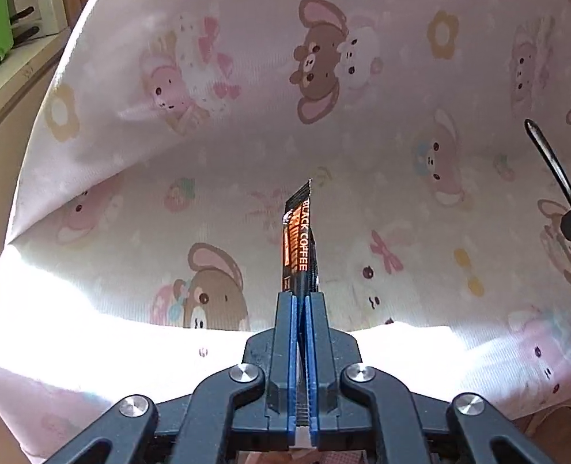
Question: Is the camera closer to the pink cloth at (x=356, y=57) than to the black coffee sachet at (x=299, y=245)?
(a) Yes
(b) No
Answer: (b) No

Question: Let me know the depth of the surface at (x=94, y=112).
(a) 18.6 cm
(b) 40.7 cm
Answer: (a) 18.6 cm

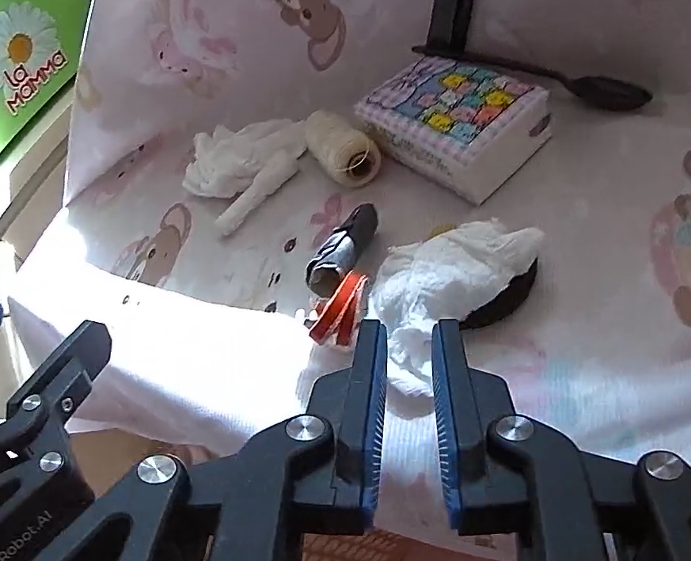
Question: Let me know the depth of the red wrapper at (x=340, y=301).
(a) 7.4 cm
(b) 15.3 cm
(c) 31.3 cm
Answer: (b) 15.3 cm

